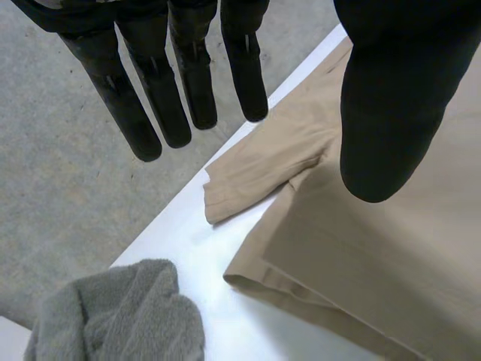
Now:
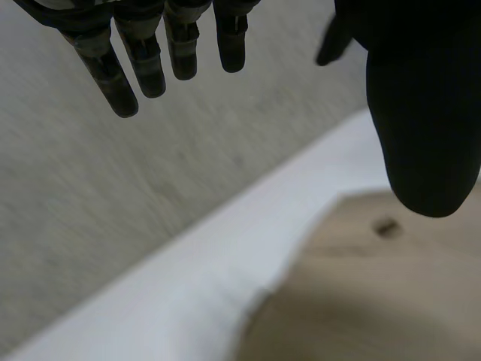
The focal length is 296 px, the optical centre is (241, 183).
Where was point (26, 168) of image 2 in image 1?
[89, 100]
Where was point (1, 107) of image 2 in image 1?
[53, 48]
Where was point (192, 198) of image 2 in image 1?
[232, 102]
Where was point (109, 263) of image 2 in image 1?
[177, 171]
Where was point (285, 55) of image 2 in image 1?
out of view
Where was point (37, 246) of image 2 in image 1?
[117, 165]
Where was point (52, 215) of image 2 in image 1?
[122, 137]
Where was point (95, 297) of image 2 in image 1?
[173, 199]
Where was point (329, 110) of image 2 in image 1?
out of view
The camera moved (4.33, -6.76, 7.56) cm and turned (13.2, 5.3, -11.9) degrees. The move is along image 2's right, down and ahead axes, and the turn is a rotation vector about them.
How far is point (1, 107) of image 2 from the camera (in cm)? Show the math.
Same point in image 1: (53, 48)
Lens distortion: small
With the camera's turn undone = (53, 48) rotated by (-13.2, -5.3, 11.9) degrees = (56, 82)
Parallax in x = 56 - 1 = 55 px
Pixels from centre = 56 - 241 = -185 px
Depth = (focal length * move right - pixels from centre * move ahead) / parallax = (296 * 4.33 - (-185) * 7.56) / 55 = (1281.68 - (-1398.6)) / 55 = 2680.28 / 55 = 48.7 cm
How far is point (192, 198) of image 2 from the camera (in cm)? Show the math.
Same point in image 1: (232, 102)
Lens distortion: small
With the camera's turn undone = (232, 102) rotated by (-13.2, -5.3, 11.9) degrees = (215, 169)
Parallax in y = 169 - 198 = -29 px
Pixels from centre = 169 - 183 = -14 px
Depth = (focal length * move down - pixels from centre * move ahead) / parallax = (296 * (-6.76) - (-14) * 7.56) / (-29) = (-2000.96 - (-105.84)) / (-29) = -1895.12 / (-29) = 65.3 cm
